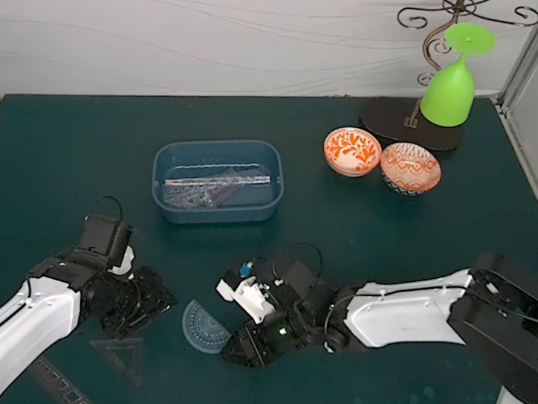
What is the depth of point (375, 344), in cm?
65.5
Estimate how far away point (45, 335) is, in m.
0.565
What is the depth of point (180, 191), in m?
1.064
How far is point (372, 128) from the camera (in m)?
1.164
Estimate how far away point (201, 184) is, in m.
1.066
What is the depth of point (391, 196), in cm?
104.2
